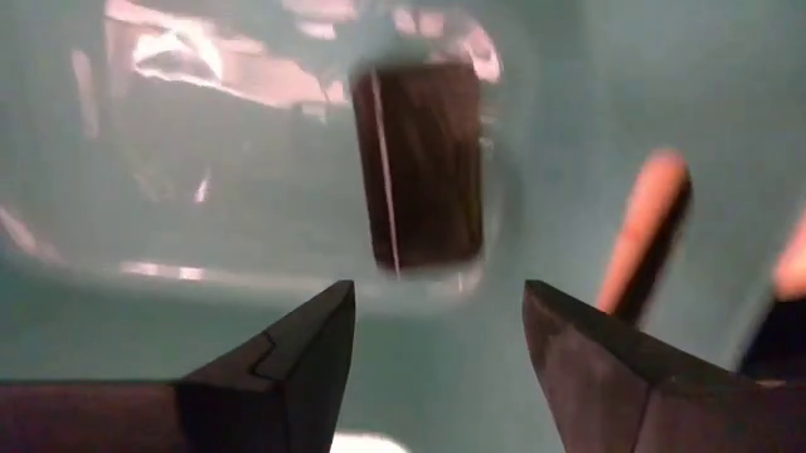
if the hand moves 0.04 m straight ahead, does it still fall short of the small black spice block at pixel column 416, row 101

Yes

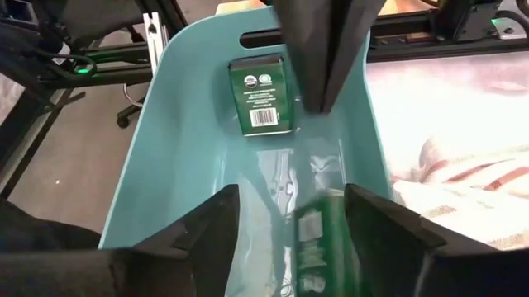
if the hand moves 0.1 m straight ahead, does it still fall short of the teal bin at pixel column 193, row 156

Yes

